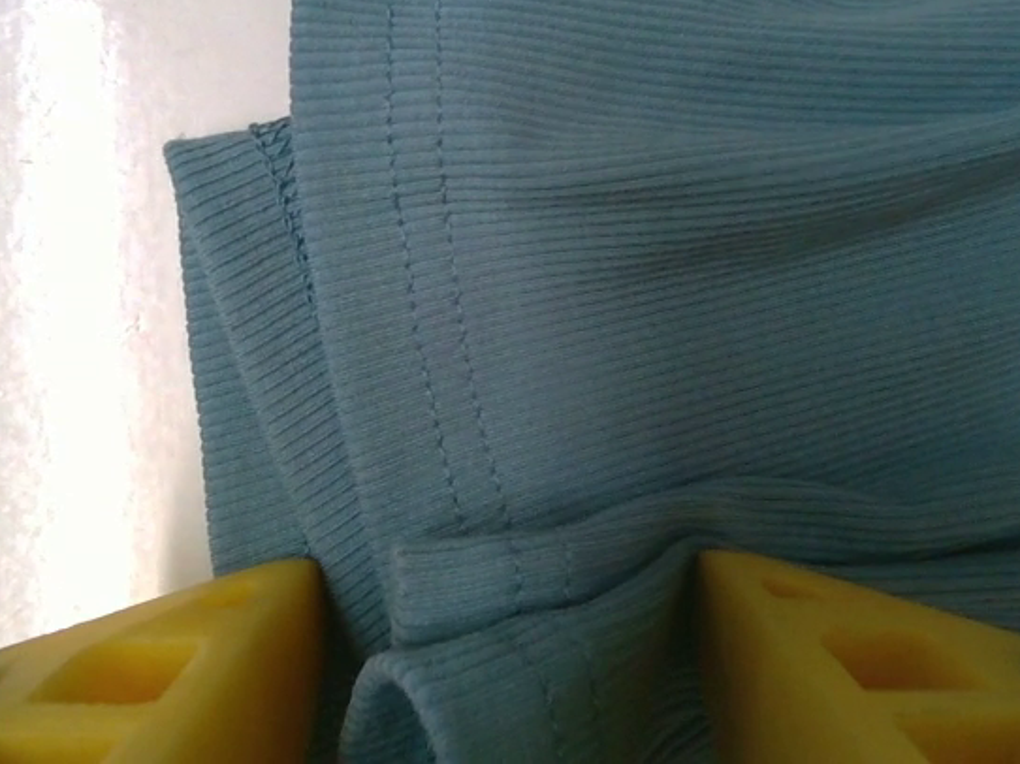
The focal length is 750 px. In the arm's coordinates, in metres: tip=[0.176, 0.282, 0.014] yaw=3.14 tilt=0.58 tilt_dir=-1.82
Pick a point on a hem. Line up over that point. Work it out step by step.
Hem: at (507, 567)
Going straight down, the gripper lands at: (503, 594)
Gap right in the picture ≈ -0.002 m
Gap up in the picture ≈ 0.007 m
Picture right, in the arm's axes = (cos(yaw), sin(yaw)) = (cos(3.14), sin(3.14)) = (-1.000, 0.002)
Picture up, in the arm's axes = (-sin(yaw), cos(yaw)) = (-0.002, -1.000)
Move = gap right × picture right + gap up × picture up = -0.002 × (-1.000, 0.002) + 0.007 × (-0.002, -1.000) = (0.002, -0.007) m
Goal = tip + move = (0.176, 0.282) + (0.002, -0.007) = (0.178, 0.275) m
Length of the move = √(0.002² + (-0.007)²) = 0.007 m
Already lined up (within 0.02 m)? 0.007 < 0.02, so yes
